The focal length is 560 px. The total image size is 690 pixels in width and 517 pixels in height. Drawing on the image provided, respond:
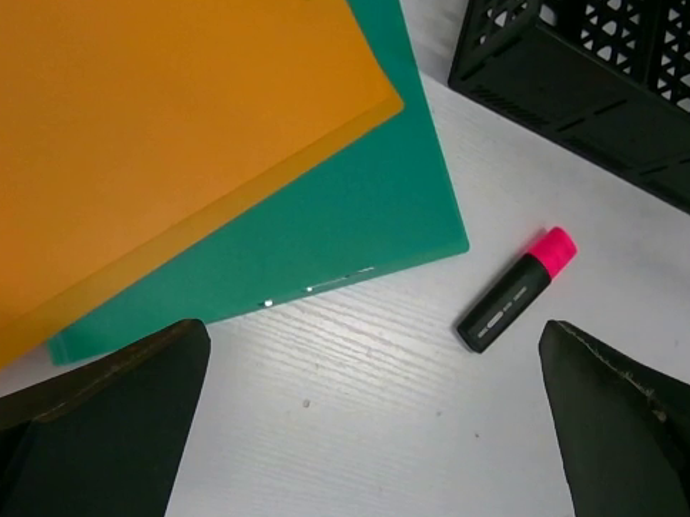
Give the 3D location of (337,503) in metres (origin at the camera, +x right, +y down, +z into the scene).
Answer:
(-0.004, 0.137, 0.309)

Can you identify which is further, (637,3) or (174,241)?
(637,3)

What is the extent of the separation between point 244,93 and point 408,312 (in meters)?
0.156

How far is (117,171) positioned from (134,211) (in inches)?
0.81

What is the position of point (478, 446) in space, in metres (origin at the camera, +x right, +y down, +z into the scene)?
(0.084, 0.119, 0.344)

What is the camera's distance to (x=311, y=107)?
318 mm

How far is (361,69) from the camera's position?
1.091 ft

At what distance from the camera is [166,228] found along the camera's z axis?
28.3 cm

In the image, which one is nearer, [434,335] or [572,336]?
[572,336]

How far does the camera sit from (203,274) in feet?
0.953

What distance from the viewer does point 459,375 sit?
1.132ft

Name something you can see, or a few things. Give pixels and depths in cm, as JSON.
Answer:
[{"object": "black marker", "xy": [515, 289], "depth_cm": 35.0}, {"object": "green folder", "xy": [389, 192], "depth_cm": 33.6}, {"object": "orange folder", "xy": [119, 107], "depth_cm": 28.0}]

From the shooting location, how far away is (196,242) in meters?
0.289

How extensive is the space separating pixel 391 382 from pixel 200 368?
7.78 inches

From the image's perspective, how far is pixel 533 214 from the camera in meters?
0.380

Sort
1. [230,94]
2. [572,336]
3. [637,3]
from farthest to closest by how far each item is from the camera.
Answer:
[637,3] → [230,94] → [572,336]

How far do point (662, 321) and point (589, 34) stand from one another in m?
0.229

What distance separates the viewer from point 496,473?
34.6cm
